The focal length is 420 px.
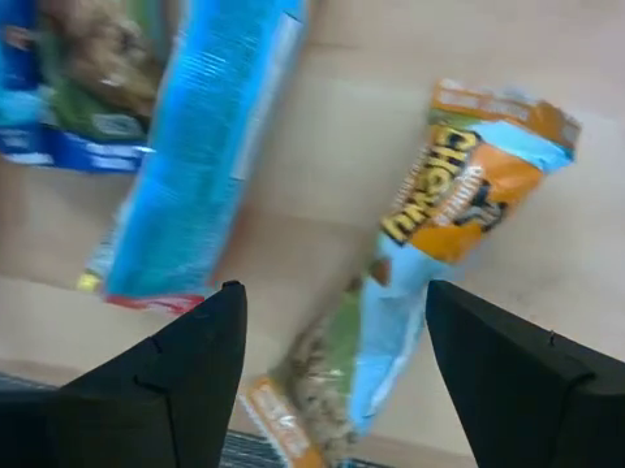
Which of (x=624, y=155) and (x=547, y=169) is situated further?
(x=624, y=155)

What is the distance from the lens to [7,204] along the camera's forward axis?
0.15 metres

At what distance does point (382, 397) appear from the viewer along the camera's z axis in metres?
0.13

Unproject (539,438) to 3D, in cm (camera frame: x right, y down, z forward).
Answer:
(3.5, 3.2, 6.7)

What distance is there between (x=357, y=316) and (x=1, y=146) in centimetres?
12.1

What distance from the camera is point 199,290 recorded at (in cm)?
14.3

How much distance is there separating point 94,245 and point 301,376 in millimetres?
88

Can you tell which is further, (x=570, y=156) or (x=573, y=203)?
(x=573, y=203)

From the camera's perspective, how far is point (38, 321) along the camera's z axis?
0.540 feet

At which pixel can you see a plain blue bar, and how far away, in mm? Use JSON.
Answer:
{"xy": [205, 155], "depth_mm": 117}

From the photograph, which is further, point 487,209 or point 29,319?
point 29,319

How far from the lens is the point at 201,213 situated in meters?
0.12

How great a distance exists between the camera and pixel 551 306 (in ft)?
0.44

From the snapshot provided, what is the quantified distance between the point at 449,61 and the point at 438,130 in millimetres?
22

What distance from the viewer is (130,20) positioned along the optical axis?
0.368 feet

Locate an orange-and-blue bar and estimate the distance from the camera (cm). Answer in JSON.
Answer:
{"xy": [439, 247], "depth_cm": 10.6}

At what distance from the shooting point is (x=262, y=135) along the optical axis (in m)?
0.13

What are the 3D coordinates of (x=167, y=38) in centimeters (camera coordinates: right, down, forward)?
(-4.4, -5.9, 12.6)

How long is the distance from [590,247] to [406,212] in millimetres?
61
